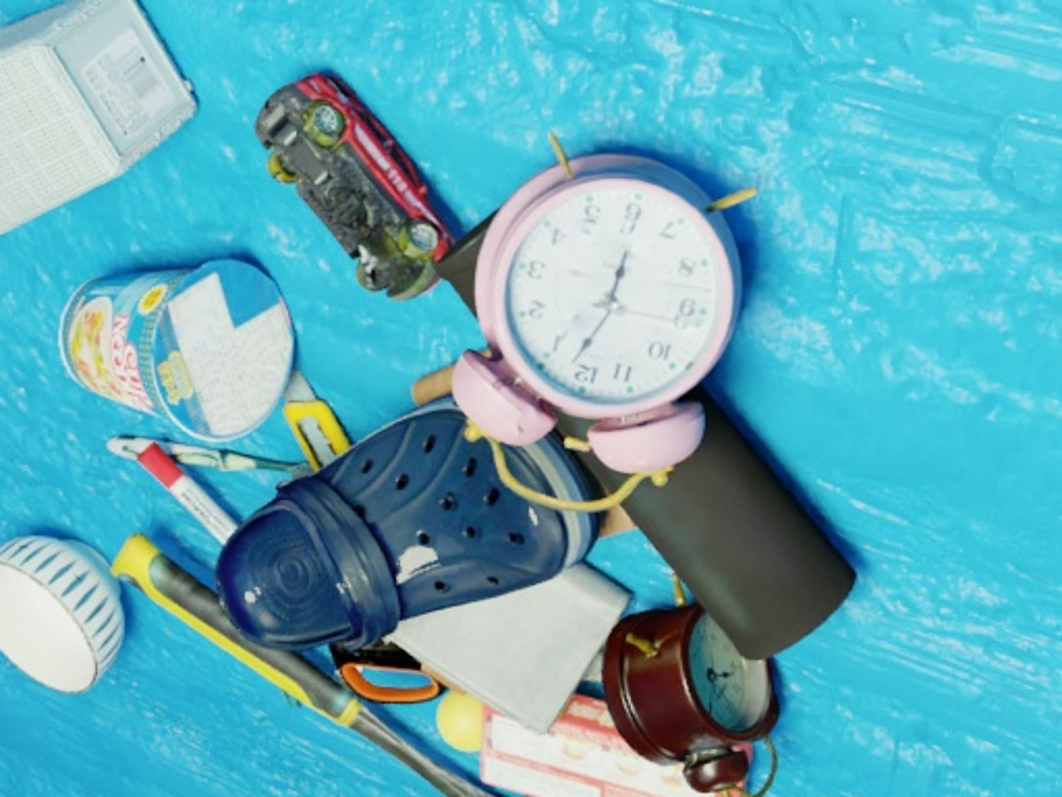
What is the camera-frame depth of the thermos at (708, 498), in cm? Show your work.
Edges: (485, 220), (815, 630)
Actual span parallel to the image plane ~ 24.6 cm
Apparent span = sqrt((815 - 485)**2 + (630 - 220)**2) = 526 px
Focal length ~ 1900 px
Depth = focal length * actual span / apparent span = 1900 * 24.6 / 526 = 88.9 cm
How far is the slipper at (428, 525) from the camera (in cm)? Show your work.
Edges: (220, 593), (577, 462)
Actual span parallel to the image plane ~ 19.7 cm
Apparent span = sqrt((577 - 220)**2 + (593 - 462)**2) = 380 px
Depth = focal length * actual span / apparent span = 1900 * 19.7 / 380 = 98.5 cm
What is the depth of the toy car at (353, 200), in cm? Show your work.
Edges: (278, 89), (436, 283)
Actual span parallel to the image plane ~ 12.1 cm
Apparent span = sqrt((436 - 278)**2 + (283 - 89)**2) = 250 px
Depth = focal length * actual span / apparent span = 1900 * 12.1 / 250 = 92.0 cm
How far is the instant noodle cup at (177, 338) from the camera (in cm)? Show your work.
Edges: (59, 345), (295, 345)
Actual span parallel to the image plane ~ 13.1 cm
Apparent span = 295 - 59 = 236 px
Depth = focal length * actual span / apparent span = 1900 * 13.1 / 236 = 105.5 cm
